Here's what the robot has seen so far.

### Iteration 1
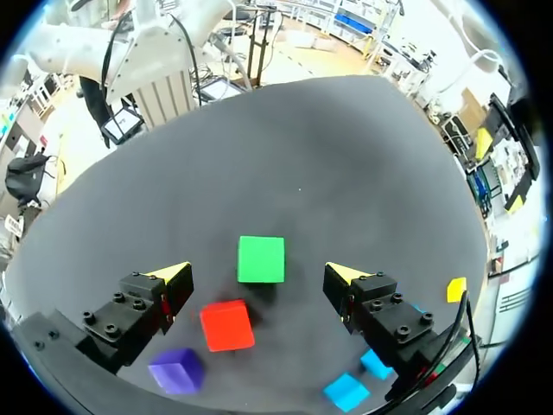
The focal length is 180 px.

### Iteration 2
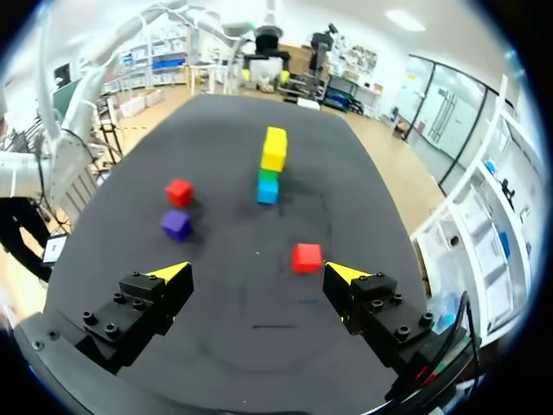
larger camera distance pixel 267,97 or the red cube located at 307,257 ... Pixel 267,97.

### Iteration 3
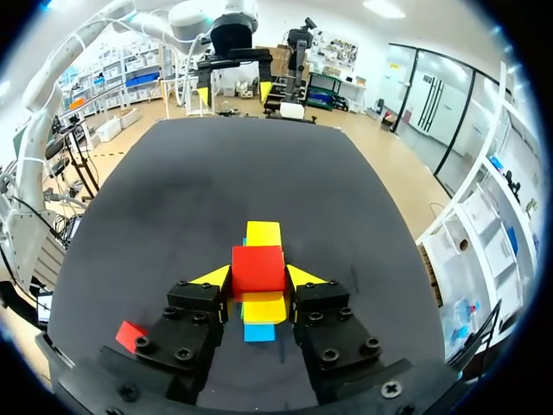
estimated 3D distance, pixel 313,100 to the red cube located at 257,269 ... 404 cm.
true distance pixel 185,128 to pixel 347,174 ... 47 cm.
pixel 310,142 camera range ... 49 cm.
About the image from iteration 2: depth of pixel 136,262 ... 20 cm.
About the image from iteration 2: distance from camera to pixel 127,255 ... 20 cm.

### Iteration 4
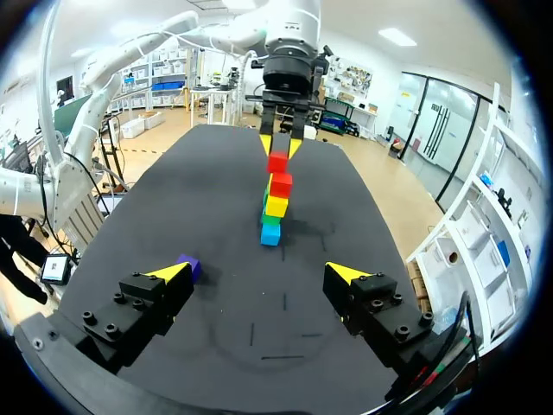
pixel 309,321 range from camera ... 22 cm.
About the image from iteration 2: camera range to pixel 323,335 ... 18 cm.
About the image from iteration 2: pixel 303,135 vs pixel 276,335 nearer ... Pixel 276,335.
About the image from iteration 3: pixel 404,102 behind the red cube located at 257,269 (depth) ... 271 cm.
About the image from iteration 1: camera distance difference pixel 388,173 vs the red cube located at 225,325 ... 11 cm.
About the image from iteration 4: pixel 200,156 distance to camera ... 53 cm.
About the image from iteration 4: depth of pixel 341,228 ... 38 cm.
